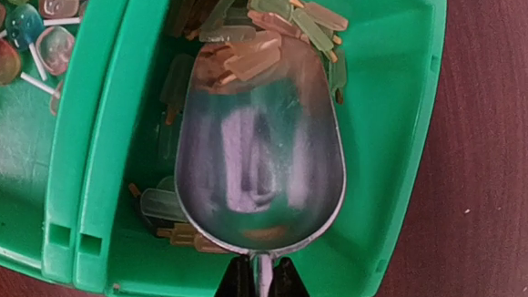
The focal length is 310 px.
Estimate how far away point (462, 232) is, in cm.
21.1
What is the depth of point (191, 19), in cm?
13.4
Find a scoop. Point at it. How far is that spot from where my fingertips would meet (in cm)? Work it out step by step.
Where the fingertips would meet: pixel (261, 270), depth ≈ 9.2 cm
Scoop: pixel (261, 165), depth ≈ 10.2 cm
Ahead = object depth − fingertip depth = 10.2 − 9.2 = 1.0 cm
Right of the fingertips ≈ 0.0 cm
Down from the fingertips ≈ -3.4 cm
Distance = √(ahead² + right² + down²) = √(1.0² + 0.0² + (-3.4)²) = 3.5 cm
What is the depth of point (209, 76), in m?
0.124
